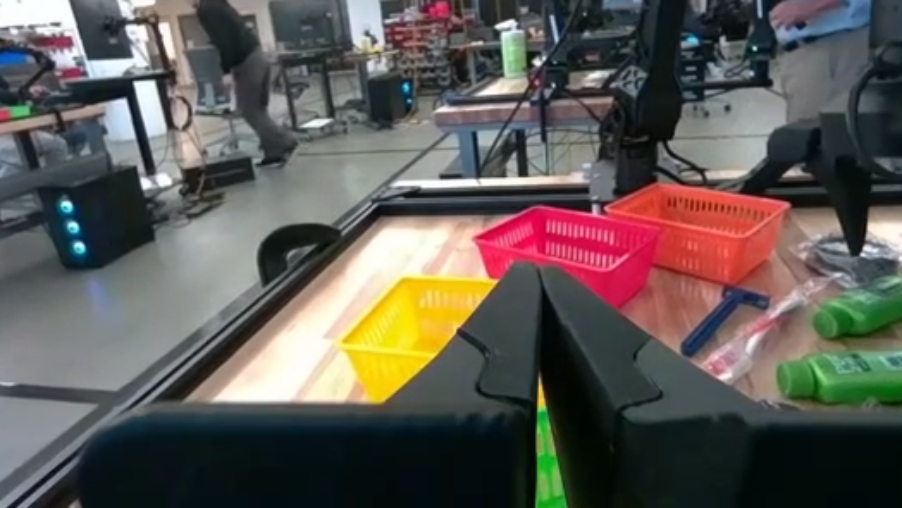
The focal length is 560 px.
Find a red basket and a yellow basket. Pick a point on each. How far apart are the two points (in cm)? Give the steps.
Red basket: pixel (579, 241), depth ≈ 57.9 cm
Yellow basket: pixel (403, 329), depth ≈ 45.5 cm
Difference in the image plane ≈ 17.5 cm
Depth difference = 57.9 − 45.5 = 12.4 cm
Distance = √(difference in the image plane² + depth difference²) = √(17.5² + 12.4²) = 21.4 cm
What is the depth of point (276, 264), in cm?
64.1
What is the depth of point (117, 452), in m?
0.03
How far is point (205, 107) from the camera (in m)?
3.97
